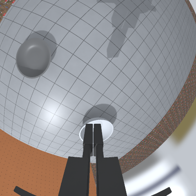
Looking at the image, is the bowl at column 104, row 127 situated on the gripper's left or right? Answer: Hmm, right.
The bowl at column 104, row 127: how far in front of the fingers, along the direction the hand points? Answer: Around 0.131 meters forward.
